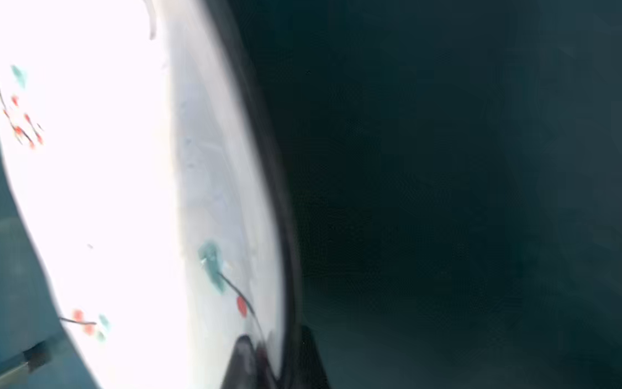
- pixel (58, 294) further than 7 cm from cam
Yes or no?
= Yes.
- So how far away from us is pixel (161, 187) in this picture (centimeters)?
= 12.3
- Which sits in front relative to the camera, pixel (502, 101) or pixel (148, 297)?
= pixel (502, 101)
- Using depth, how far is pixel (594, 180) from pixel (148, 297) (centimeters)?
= 14.3
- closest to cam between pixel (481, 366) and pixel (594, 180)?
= pixel (594, 180)
